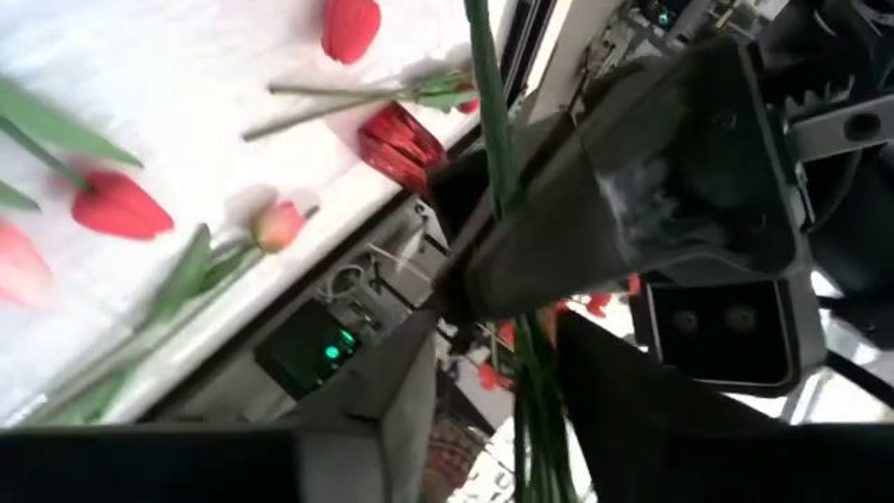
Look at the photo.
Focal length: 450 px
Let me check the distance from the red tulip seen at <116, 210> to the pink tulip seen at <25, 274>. 4.8 centimetres
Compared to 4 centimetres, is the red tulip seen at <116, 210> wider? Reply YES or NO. NO
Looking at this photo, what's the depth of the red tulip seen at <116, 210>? 23.5 centimetres
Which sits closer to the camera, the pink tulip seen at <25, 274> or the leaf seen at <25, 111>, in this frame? the leaf
